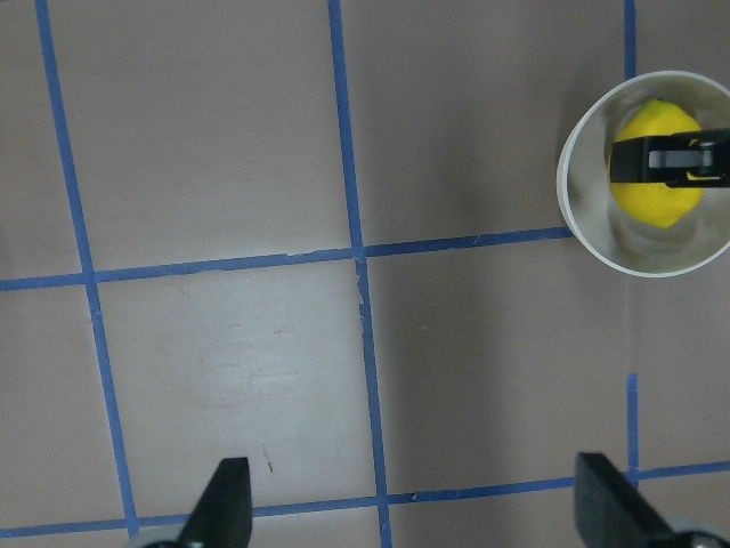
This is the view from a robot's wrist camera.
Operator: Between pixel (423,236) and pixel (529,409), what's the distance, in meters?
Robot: 0.190 meters
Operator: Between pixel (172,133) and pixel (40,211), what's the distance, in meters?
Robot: 0.136 meters
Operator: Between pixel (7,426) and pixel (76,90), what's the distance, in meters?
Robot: 0.313 meters
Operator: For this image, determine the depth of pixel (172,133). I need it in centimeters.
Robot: 45.0 centimeters
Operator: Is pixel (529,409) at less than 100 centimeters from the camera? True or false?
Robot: True
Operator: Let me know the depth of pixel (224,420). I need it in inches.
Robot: 19.4 inches
